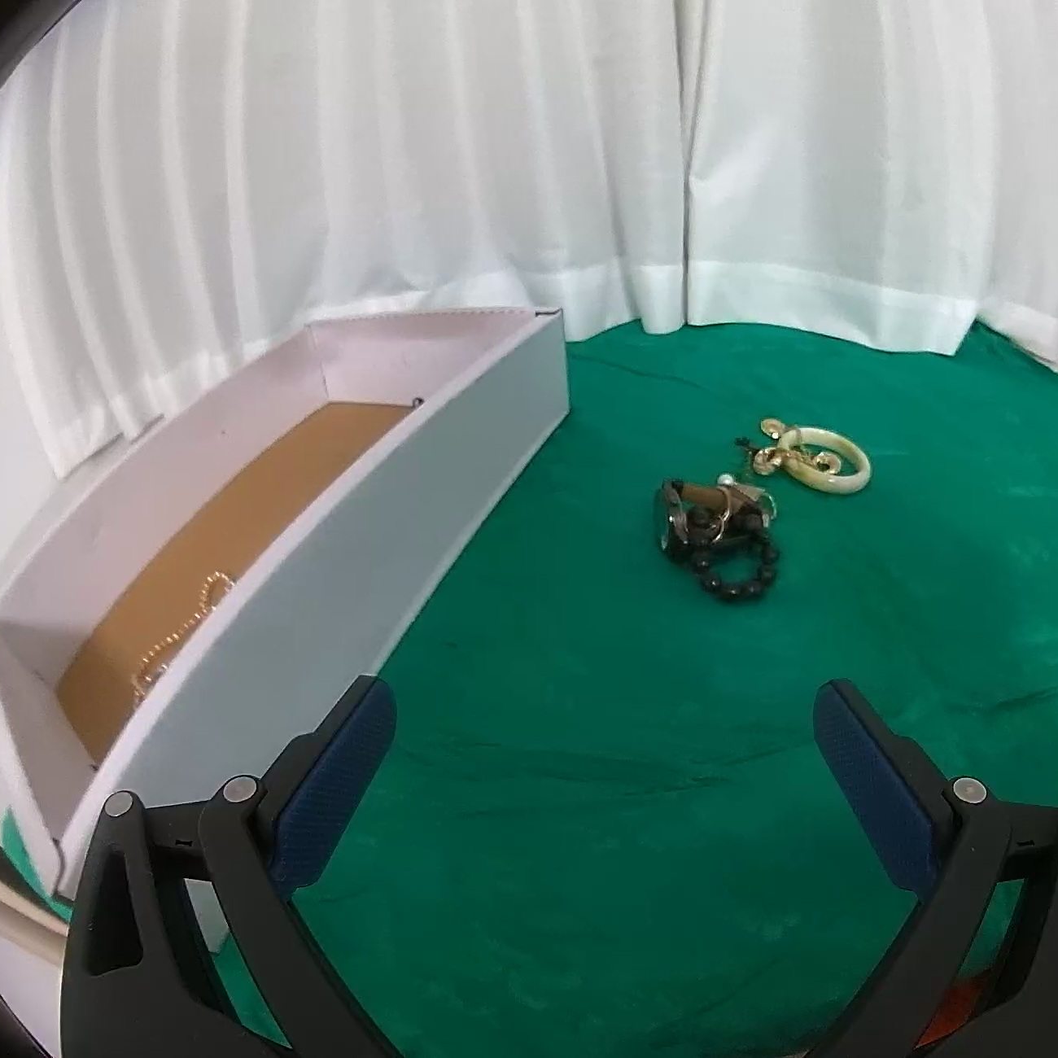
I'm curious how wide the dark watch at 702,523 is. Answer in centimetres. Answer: 7.3
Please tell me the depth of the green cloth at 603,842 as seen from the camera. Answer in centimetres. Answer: 17.7
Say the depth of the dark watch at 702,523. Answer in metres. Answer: 0.292
